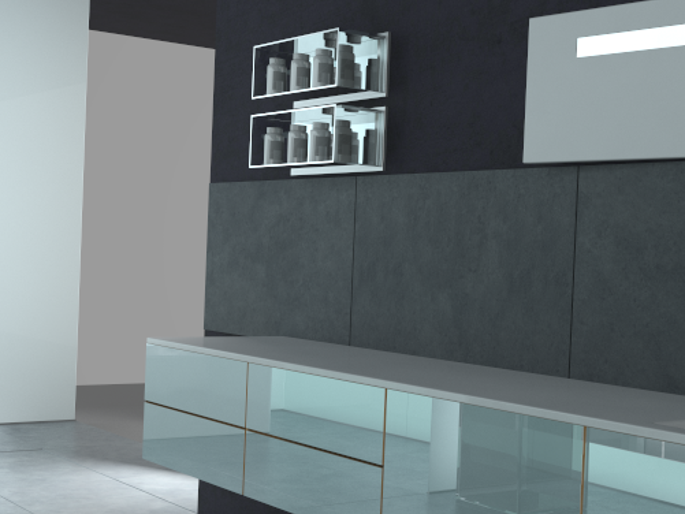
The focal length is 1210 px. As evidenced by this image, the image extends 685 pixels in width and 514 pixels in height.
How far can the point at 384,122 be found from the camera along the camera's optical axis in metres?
5.37

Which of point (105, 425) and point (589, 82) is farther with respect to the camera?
point (105, 425)

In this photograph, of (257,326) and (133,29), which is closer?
(257,326)

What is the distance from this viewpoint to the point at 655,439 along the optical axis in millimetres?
3081

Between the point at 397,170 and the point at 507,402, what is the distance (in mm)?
1942

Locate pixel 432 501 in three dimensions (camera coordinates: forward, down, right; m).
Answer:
(3.83, 0.78, 0.29)

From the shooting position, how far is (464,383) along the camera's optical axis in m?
4.05

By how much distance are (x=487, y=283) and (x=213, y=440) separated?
132 centimetres

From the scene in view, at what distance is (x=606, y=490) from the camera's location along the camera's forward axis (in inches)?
126

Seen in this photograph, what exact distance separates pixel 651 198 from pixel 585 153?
0.98 ft

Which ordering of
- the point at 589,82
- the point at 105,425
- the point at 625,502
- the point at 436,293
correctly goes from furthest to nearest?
the point at 105,425
the point at 436,293
the point at 589,82
the point at 625,502

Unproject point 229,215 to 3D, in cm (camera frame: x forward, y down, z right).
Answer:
(650, -22, -60)

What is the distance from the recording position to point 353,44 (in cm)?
529

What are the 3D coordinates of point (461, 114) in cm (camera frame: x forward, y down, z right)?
(495, -58, 49)

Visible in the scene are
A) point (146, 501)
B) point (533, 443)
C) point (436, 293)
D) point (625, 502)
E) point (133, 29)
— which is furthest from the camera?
point (133, 29)

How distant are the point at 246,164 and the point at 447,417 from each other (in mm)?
2916

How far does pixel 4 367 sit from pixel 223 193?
425 centimetres

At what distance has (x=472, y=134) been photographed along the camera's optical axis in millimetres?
4885

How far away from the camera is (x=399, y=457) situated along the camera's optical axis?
3.98 meters

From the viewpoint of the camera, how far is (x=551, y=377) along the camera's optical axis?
4.35m

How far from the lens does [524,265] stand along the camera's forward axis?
457 centimetres

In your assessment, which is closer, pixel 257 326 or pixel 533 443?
pixel 533 443

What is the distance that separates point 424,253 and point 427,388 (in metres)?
1.30
